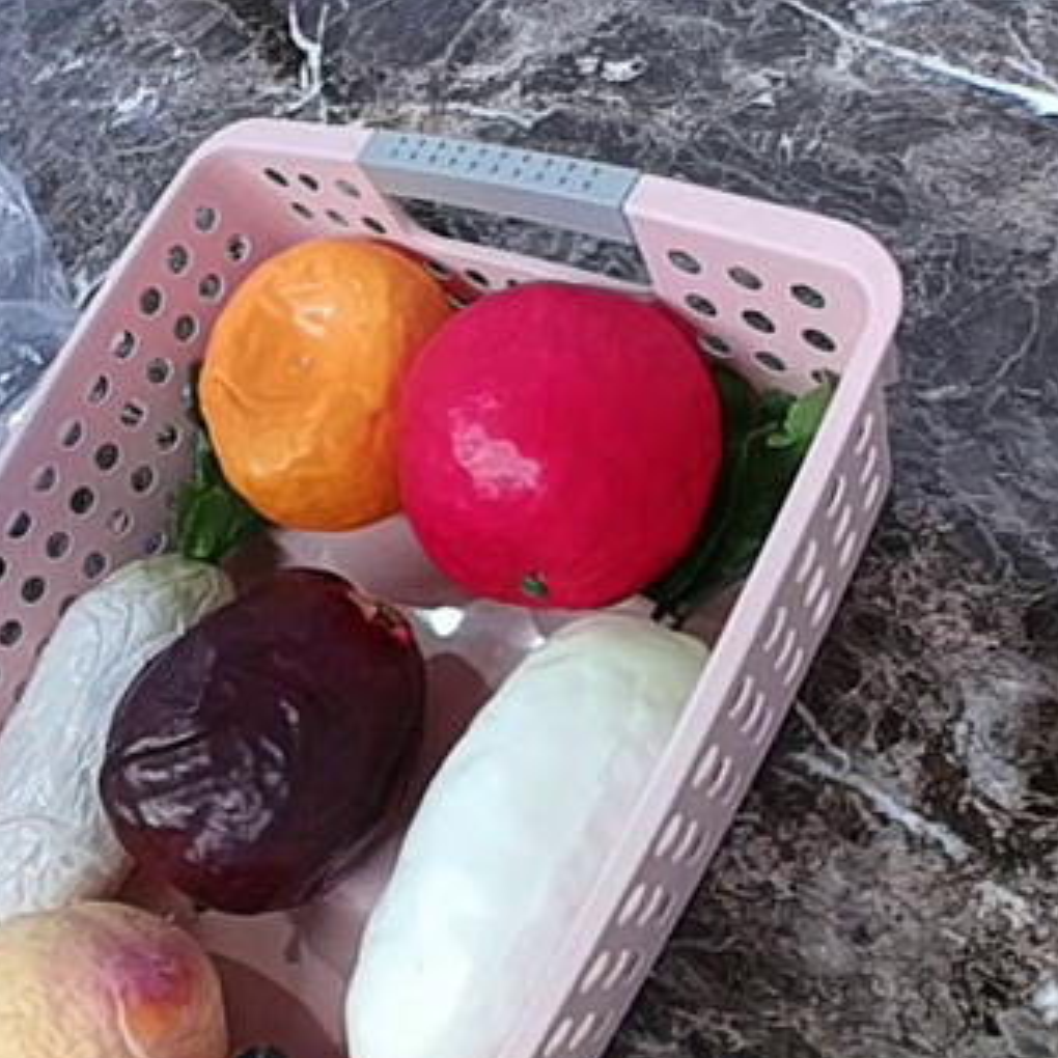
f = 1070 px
**Width of the red ball @ 561,415 please. Measure in centimetres.**
7.0

**What is the Euclidean distance between the white radish @ 518,823 and the basket @ 788,294? Measure in centimetres.**
12.0

**From this vantage point, how far off is the orange ball @ 318,337? Measure in centimetres.**
27.2

